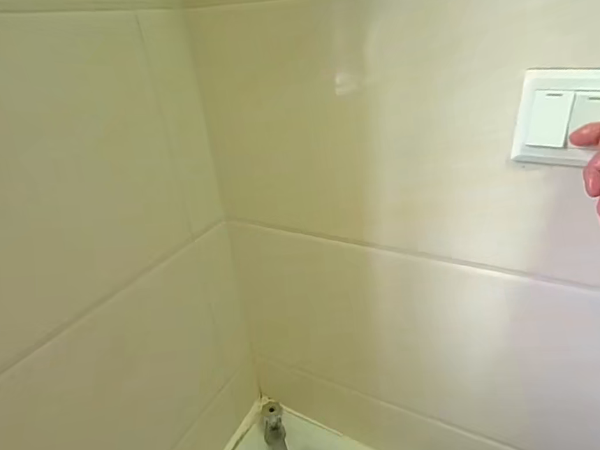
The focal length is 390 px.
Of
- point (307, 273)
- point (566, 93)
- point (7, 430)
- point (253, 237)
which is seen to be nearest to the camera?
point (566, 93)

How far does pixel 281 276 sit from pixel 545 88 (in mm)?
534

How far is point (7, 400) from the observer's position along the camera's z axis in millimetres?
448

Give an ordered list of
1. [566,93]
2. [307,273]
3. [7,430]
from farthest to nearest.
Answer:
[307,273]
[7,430]
[566,93]

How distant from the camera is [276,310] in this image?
77.7cm

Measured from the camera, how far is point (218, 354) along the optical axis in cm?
73.1

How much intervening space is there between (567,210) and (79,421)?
2.248 feet

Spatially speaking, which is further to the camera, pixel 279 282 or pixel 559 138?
pixel 279 282

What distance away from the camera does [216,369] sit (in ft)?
2.406

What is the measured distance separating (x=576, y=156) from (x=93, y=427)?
69.3cm

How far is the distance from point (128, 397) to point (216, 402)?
0.174 m

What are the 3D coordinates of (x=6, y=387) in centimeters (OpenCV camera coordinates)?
(-31.5, 17.5, 44.1)

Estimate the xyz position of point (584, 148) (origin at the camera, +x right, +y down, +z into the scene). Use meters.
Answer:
(0.266, -0.071, 0.351)

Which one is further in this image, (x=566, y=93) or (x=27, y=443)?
(x=27, y=443)

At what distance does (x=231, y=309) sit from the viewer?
2.371ft

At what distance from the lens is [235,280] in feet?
2.326

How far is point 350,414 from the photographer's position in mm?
992

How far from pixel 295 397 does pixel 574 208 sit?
0.764 m

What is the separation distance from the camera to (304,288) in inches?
31.20

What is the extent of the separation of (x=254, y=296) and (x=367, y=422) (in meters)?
0.513

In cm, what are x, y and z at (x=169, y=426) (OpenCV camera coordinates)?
(-22.1, 34.2, 67.9)

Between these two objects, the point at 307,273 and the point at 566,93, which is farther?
the point at 307,273

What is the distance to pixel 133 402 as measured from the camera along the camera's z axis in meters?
0.629
